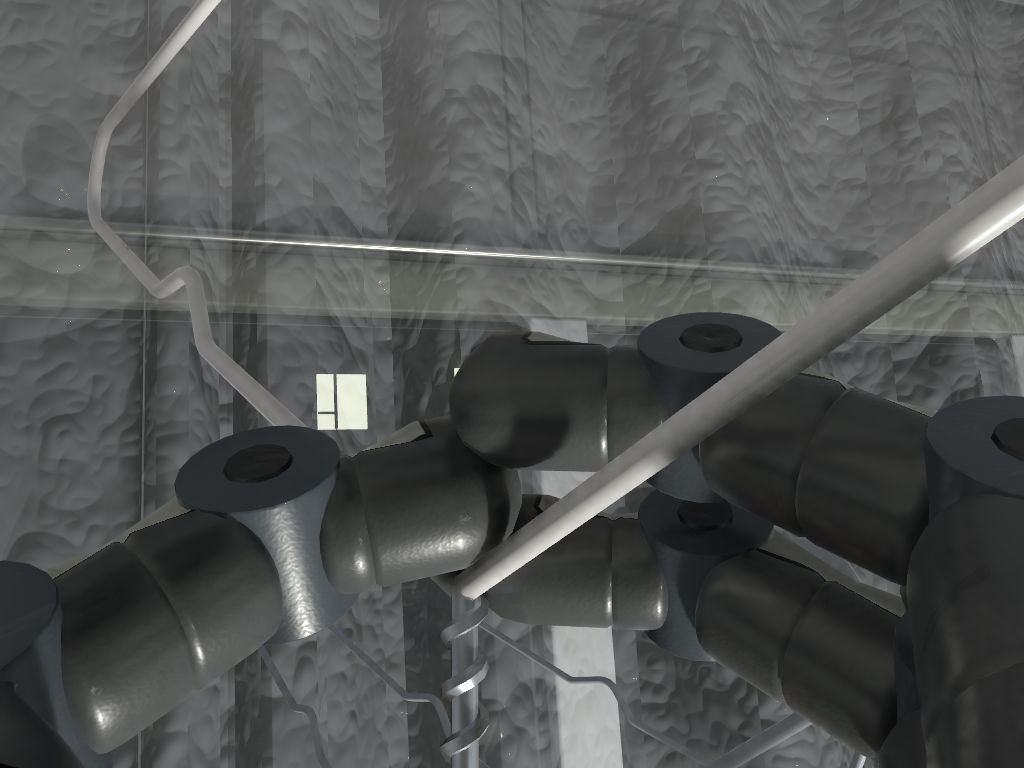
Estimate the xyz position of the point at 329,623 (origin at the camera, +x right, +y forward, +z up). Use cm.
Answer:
(-2.1, 10.4, -2.8)

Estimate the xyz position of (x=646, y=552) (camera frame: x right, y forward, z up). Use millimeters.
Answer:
(16, 106, -20)

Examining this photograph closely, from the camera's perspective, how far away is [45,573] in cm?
8.5

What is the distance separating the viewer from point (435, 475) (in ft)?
0.333

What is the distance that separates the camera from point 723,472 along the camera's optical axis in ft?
0.300

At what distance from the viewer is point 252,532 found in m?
0.095

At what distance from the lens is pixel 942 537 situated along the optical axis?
7.0cm

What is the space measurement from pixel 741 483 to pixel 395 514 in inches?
1.47

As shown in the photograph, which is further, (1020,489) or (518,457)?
(518,457)

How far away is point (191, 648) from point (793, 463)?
61 mm

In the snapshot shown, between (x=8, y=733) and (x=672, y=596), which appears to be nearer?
(x=8, y=733)

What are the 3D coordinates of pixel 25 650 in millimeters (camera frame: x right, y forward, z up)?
(-41, 76, -22)

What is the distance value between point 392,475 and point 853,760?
0.249 metres

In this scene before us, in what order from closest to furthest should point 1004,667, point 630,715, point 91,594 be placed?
point 1004,667
point 91,594
point 630,715

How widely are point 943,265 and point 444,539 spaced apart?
0.059 meters

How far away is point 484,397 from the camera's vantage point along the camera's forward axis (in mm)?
99

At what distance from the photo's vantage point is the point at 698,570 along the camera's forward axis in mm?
103

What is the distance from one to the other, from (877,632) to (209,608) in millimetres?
66

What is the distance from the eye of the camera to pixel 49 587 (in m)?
0.083

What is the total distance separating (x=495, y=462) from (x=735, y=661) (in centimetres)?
3.5

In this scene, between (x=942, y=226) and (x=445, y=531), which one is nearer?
(x=942, y=226)

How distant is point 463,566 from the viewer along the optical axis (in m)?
0.106

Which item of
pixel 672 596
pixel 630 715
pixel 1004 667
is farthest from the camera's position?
pixel 630 715
